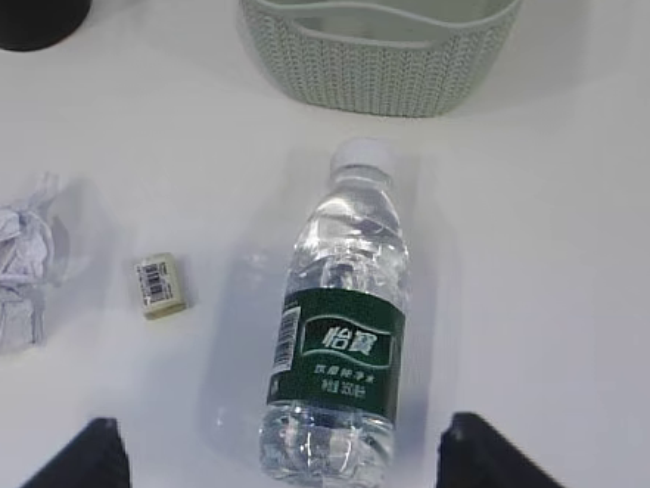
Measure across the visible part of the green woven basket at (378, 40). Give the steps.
Physical span ~ 13.4 cm
Opposite edges: (251, 38), (506, 38)
Span in pixels = 506 - 251 = 255 px
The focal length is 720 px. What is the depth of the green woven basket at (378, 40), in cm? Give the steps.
Distance = focal length * physical span / span in pixels = 720 * 13.4 / 255 = 37.8 cm
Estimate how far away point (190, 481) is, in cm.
35.7
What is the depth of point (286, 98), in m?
0.444
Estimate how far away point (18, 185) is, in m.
0.435
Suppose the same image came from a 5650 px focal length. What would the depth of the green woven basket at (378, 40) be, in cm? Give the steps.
Distance = focal length * physical span / span in pixels = 5650 * 13.4 / 255 = 296.9 cm
